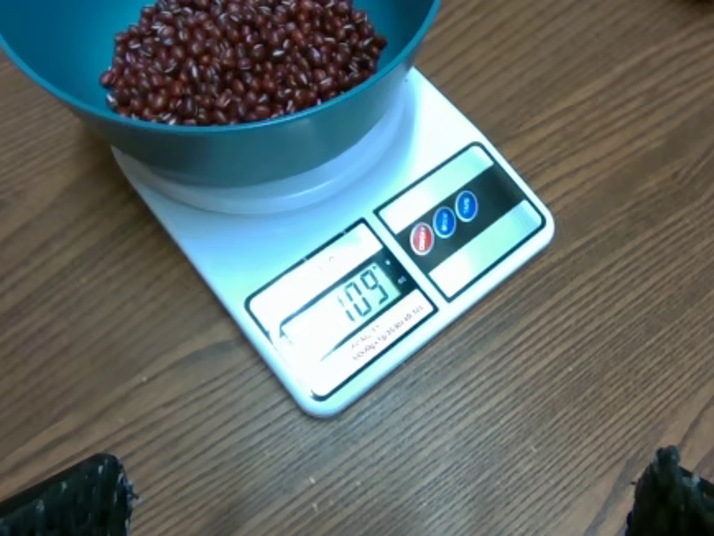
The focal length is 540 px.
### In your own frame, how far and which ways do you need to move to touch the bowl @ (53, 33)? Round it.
left 13 centimeters, up 7 centimeters, forward 16 centimeters

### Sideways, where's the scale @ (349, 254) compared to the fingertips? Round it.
left 2 centimeters

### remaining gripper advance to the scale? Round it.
about 16 centimeters

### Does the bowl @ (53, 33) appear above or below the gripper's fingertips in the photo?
above

